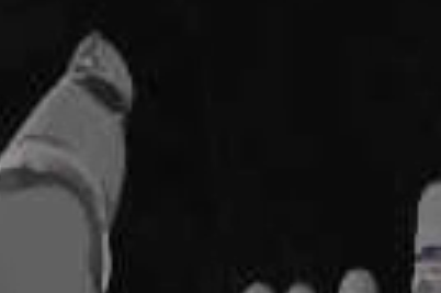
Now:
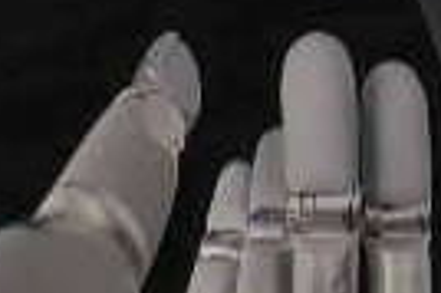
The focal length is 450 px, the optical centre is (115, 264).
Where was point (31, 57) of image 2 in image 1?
out of view
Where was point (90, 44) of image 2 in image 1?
out of view
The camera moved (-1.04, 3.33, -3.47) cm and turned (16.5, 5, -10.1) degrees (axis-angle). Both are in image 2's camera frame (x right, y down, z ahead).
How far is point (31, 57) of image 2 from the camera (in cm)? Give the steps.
In image 1: out of view, so can't triangulate
Estimated depth ≈ 84.3 cm
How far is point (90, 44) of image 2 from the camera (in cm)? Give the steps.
In image 1: out of view, so can't triangulate
Estimated depth ≈ 80.0 cm
